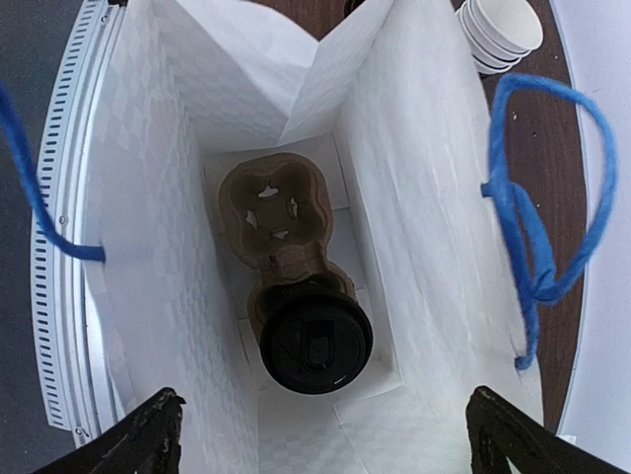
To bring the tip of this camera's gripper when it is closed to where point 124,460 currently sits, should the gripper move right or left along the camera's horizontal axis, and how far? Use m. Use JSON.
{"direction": "left", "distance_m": 0.048}

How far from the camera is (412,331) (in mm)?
259

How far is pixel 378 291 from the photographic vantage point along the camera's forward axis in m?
0.345

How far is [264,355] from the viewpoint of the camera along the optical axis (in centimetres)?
23.5

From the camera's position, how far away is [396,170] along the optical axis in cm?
21.9

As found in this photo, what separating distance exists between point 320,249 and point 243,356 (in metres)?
0.143

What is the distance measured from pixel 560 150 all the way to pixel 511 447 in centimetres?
55.2

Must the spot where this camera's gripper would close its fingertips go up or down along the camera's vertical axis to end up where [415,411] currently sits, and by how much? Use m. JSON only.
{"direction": "down", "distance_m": 0.090}

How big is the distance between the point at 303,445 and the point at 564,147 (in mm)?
573

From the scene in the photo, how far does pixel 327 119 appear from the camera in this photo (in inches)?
12.63

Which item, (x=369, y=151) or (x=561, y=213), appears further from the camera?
(x=561, y=213)

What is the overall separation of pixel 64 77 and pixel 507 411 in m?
0.522

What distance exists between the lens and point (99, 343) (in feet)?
1.057

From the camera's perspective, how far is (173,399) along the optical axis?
88mm

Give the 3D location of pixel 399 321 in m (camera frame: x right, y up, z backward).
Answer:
(0.070, -0.077, -0.285)

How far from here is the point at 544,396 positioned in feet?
1.422

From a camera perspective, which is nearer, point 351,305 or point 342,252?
point 351,305

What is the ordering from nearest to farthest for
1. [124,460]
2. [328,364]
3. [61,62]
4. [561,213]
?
[124,460]
[328,364]
[61,62]
[561,213]

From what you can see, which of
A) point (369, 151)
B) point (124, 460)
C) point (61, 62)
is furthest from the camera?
point (61, 62)

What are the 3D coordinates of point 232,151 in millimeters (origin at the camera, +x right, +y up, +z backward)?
(-96, 90, -347)

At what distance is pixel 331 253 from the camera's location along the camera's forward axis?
374 mm

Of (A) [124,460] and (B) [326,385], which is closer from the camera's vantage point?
(A) [124,460]

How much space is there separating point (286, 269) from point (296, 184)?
0.090 m

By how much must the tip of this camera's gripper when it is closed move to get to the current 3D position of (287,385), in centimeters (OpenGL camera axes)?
(-2.7, -6.0, -14.5)

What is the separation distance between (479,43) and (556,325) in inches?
17.18

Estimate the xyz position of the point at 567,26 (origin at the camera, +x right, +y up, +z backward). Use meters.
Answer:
(0.508, 0.428, -0.462)

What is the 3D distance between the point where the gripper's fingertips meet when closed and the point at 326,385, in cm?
16.3
